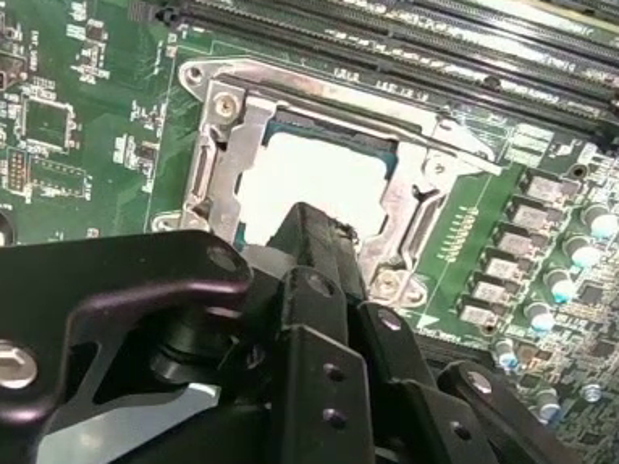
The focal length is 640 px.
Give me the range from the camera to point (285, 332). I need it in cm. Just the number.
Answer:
10.0
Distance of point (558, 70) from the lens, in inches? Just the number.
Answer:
7.7
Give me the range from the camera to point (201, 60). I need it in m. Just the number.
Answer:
0.200
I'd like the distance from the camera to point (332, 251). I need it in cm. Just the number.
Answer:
14.3
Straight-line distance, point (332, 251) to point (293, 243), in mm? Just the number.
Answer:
9
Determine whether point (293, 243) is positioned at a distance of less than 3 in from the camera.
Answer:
nope
